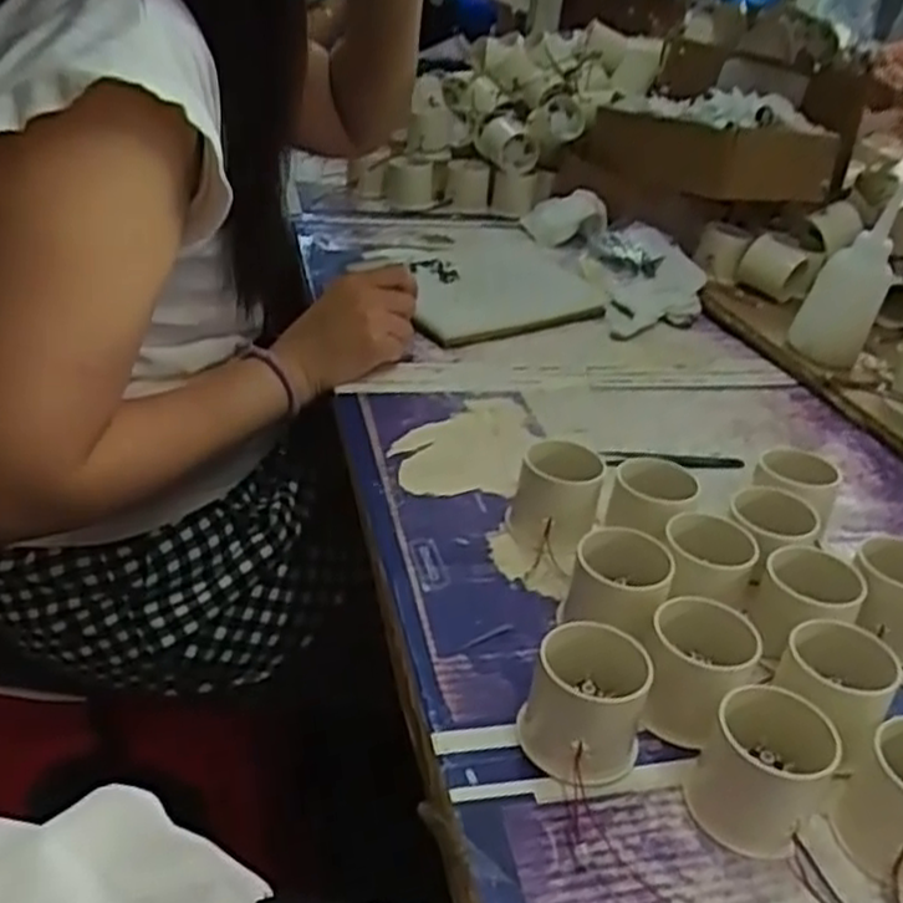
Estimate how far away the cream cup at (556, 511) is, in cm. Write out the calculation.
Opposite edges: (569, 441), (534, 566)
Physical size ~ 7.9 cm
Apparent size = sqrt((569 - 534)**2 + (566 - 441)**2) = 130 px
Focal length ~ 910 px
Depth = focal length * physical size / apparent size = 910 * 7.9 / 130 = 55.3 cm
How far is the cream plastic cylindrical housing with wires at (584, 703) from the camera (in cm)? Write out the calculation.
Opposite edges: (584, 621), (584, 785)
Physical size ~ 7.5 cm
Apparent size = 785 - 621 = 164 px
Depth = focal length * physical size / apparent size = 910 * 7.5 / 164 = 41.6 cm
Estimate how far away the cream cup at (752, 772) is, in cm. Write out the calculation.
Opposite edges: (798, 695), (725, 847)
Physical size ~ 7.3 cm
Apparent size = sqrt((798 - 725)**2 + (847 - 695)**2) = 169 px
Depth = focal length * physical size / apparent size = 910 * 7.3 / 169 = 39.3 cm
